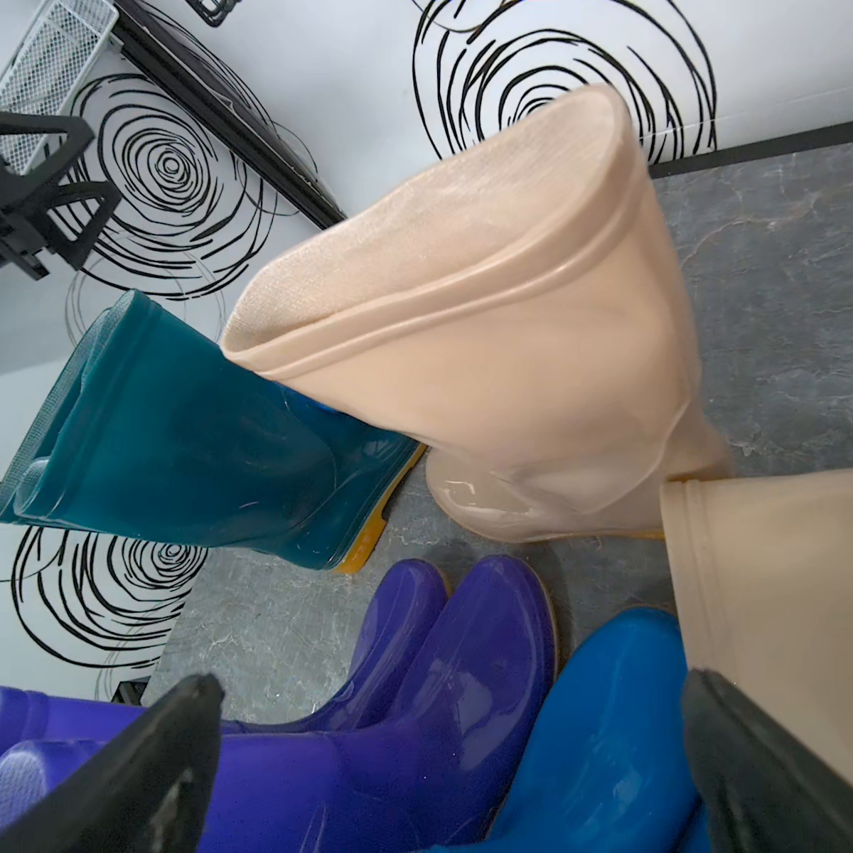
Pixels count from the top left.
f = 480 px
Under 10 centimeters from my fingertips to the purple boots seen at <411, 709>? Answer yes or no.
No.
